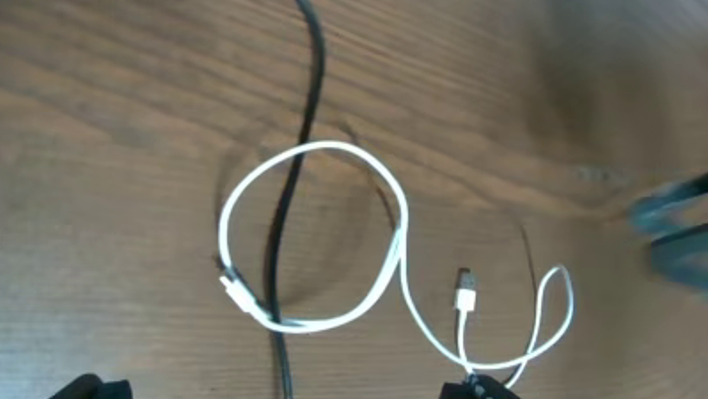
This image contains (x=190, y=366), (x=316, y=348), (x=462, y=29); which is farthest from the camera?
(x=462, y=29)

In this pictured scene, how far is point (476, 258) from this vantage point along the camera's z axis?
43.2 centimetres

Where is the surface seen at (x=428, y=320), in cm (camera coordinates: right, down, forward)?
(5.0, 8.2, 40.1)

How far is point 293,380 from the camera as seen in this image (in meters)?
0.33

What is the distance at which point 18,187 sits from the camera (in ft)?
0.78

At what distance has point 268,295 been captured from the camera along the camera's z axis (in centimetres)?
32.0

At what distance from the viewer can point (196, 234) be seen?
292 millimetres

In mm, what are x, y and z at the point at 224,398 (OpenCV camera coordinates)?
(-70, 107, 303)

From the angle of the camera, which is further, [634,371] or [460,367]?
[634,371]

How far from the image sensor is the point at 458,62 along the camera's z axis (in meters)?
0.42

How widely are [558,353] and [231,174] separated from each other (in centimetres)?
33.4

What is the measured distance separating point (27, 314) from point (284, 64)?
0.19 meters

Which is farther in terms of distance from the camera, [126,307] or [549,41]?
[549,41]

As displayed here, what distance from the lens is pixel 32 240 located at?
0.793 feet

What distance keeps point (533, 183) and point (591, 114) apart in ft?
0.34

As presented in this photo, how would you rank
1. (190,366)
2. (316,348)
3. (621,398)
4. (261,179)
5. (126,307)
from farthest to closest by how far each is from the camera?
(621,398) > (316,348) > (261,179) > (190,366) > (126,307)

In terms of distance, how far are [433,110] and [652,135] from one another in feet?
1.00

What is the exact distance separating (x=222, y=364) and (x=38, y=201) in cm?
12.7

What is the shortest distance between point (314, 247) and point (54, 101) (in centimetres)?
16.2

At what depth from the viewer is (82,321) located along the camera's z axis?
25.6 centimetres

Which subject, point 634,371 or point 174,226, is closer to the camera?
point 174,226

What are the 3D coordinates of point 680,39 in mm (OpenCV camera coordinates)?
(333, -164, 633)

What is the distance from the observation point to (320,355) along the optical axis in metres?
0.34
